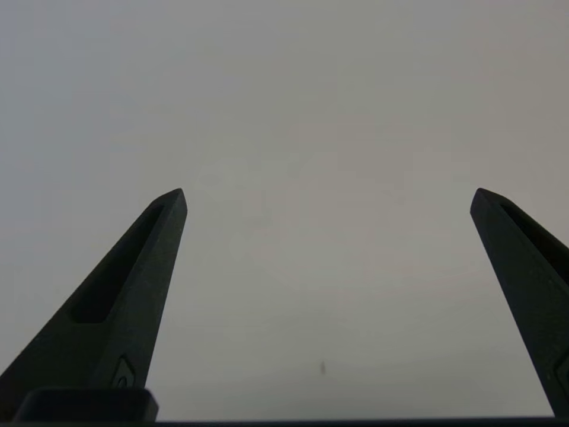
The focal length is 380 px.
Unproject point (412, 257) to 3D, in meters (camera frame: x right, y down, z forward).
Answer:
(0.084, 0.028, 0.245)

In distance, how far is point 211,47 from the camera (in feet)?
1.06

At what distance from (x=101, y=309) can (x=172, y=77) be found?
0.923ft

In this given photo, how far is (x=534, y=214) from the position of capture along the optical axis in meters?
0.24

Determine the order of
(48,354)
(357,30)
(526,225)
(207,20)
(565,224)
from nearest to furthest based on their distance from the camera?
(48,354)
(526,225)
(565,224)
(357,30)
(207,20)

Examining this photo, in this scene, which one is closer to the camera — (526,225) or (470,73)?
(526,225)

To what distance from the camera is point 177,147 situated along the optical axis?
0.30m

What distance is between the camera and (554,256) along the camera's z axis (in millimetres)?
86

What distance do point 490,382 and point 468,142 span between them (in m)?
0.15

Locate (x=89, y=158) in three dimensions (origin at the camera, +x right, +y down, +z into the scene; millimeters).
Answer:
(-158, -45, 318)

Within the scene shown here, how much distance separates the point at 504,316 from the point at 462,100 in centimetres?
15.0

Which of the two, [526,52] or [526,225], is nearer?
[526,225]

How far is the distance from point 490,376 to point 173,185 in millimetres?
250

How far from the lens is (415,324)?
9.21 inches

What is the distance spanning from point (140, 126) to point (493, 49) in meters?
0.28

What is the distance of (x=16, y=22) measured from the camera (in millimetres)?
375

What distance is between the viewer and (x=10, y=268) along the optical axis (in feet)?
1.00

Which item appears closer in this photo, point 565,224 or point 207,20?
point 565,224

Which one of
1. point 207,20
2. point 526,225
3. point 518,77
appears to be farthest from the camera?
point 207,20

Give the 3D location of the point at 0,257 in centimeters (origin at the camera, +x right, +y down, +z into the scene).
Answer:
(-22.3, 3.5, 31.0)

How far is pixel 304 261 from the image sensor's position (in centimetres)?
25.9

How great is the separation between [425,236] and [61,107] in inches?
12.42

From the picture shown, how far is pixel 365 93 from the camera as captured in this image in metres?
0.28
